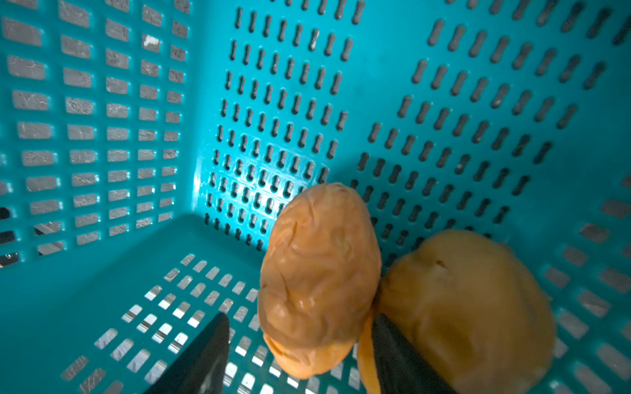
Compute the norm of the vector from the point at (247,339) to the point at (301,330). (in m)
I'd say 0.064m.
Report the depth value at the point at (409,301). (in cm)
About 9.1cm from the camera.
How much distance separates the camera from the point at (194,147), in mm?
Estimated at 147mm.
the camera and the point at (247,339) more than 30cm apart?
no
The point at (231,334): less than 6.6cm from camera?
no
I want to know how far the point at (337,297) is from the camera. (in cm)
The camera is 9.0cm from the point at (337,297).
